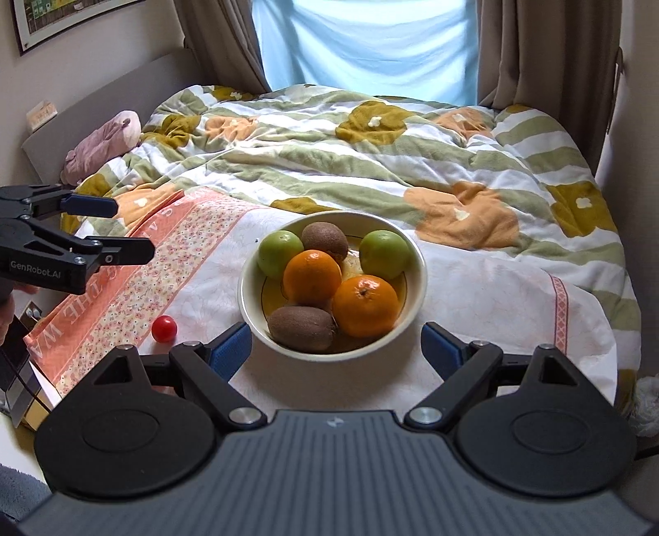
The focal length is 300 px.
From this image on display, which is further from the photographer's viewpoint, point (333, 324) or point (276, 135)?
point (276, 135)

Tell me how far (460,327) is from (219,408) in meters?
0.290

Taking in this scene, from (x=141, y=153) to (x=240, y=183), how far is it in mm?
513

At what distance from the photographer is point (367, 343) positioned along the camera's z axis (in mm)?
288

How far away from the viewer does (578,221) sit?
591 mm

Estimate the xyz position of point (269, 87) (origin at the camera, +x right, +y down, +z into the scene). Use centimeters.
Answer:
(-36.4, -94.6, 154.5)

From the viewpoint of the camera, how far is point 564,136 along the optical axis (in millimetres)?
744

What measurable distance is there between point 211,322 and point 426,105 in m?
1.182

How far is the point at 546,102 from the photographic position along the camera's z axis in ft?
2.828

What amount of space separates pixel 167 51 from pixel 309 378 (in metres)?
1.890

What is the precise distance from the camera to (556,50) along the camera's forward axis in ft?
2.324

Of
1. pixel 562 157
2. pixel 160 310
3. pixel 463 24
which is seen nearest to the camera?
pixel 160 310

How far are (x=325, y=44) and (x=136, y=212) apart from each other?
123.6 centimetres

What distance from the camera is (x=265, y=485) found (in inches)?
1.51

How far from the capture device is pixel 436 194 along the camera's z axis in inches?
28.12

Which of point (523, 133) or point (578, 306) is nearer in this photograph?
point (578, 306)

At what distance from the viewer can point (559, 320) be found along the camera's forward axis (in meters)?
0.272

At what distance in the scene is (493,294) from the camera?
0.318m

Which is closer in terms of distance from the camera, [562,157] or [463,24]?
[562,157]

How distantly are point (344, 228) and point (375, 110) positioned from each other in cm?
76.6

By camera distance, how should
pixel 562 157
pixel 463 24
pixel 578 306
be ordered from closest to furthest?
1. pixel 578 306
2. pixel 562 157
3. pixel 463 24

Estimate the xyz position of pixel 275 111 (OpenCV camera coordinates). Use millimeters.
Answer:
(-252, -618, 1225)

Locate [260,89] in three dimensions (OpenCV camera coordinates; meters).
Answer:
(-0.406, -0.925, 1.522)
